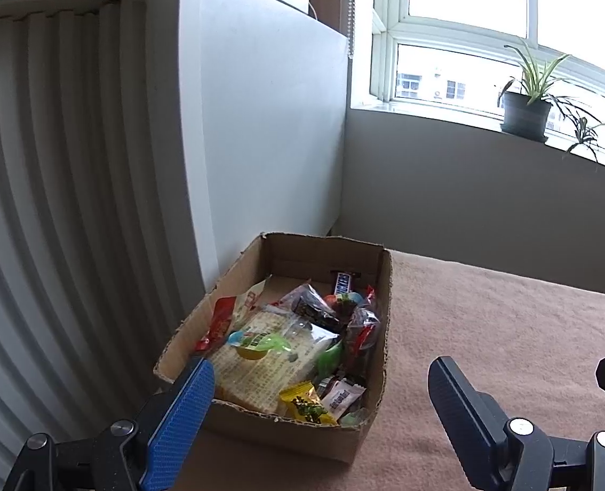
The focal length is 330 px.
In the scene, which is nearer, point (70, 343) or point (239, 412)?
point (239, 412)

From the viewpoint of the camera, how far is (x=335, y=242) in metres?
0.41

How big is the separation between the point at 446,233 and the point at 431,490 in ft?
2.58

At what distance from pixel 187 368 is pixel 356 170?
0.85 meters

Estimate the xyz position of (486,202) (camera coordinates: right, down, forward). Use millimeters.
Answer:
(496, -125, 789)

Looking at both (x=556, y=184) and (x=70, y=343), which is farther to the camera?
(x=556, y=184)

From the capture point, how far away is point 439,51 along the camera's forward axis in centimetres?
127.3

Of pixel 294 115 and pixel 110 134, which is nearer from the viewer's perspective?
pixel 110 134

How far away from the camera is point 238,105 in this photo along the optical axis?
35.3cm

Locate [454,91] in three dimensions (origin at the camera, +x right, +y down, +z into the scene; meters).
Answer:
(0.713, -0.757, 1.337)

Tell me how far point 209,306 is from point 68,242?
182mm

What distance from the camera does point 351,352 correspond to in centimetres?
27.3

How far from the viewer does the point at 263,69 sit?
1.274 feet

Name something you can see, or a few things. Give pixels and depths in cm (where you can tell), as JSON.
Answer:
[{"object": "open cardboard box", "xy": [319, 440], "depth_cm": 18.8}, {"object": "pink towel", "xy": [515, 345], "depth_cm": 31.1}, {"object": "potted plant", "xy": [527, 105], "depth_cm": 64.1}, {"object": "white ribbed panel", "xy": [8, 238]}]

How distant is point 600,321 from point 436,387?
46.6 cm

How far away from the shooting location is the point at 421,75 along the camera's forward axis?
1.36 m

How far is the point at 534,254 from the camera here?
0.79 meters

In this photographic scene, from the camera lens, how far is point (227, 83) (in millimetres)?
322
